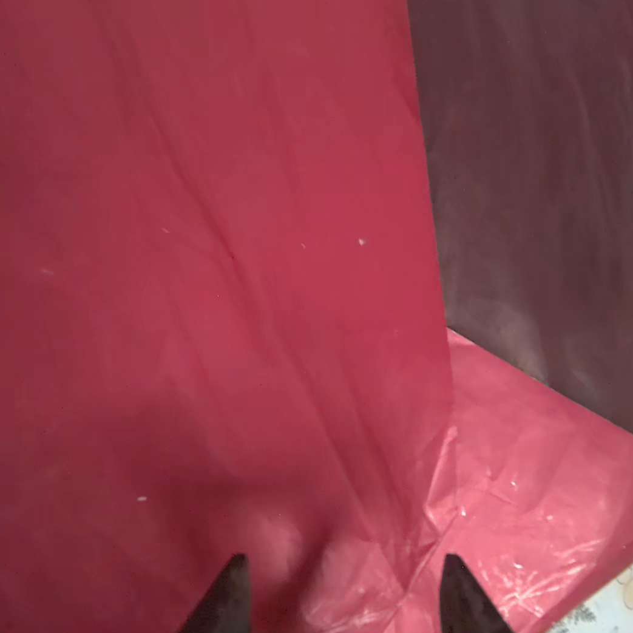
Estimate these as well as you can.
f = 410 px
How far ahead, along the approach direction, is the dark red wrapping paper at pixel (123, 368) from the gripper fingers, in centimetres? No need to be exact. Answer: Estimated 5 cm.
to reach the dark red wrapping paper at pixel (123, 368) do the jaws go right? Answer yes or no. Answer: no
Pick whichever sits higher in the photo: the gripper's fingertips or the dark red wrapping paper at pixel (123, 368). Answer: In the photo, the dark red wrapping paper at pixel (123, 368) appears higher than the gripper's fingertips.
